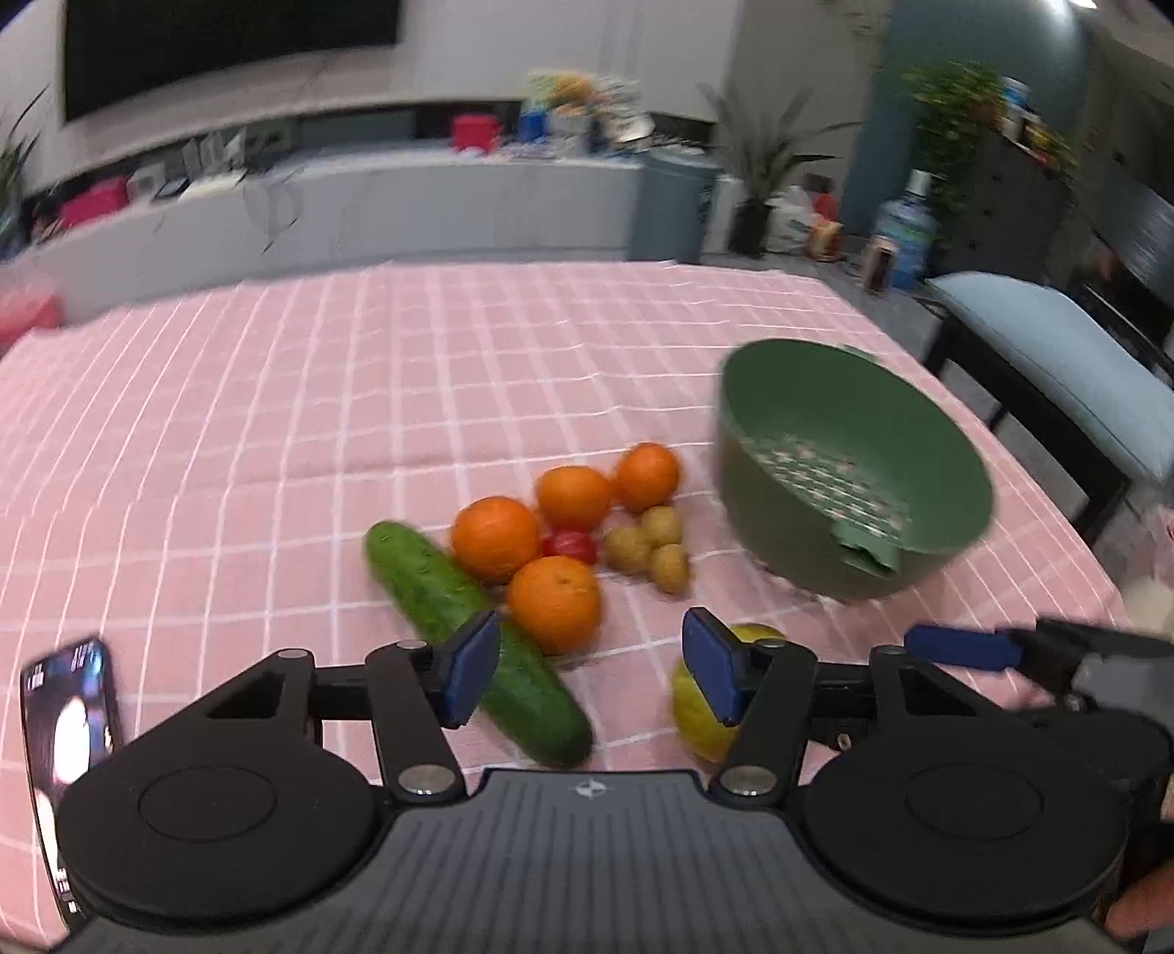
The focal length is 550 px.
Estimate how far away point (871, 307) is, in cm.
180.8
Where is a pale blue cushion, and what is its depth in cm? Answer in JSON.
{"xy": [1045, 336], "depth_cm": 51.4}
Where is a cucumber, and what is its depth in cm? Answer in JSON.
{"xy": [527, 700], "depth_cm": 20.7}
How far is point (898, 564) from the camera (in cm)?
23.2
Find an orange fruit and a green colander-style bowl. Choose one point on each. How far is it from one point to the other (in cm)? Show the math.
Orange fruit: pixel (552, 597), depth ≈ 23.7 cm
Green colander-style bowl: pixel (850, 481), depth ≈ 38.0 cm
Difference across the image ≈ 21.9 cm
Depth difference = 38.0 - 23.7 = 14.3 cm
Distance = √(difference across the image² + depth difference²) = √(21.9² + 14.3²) = 26.2 cm
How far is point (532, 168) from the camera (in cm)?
144.7
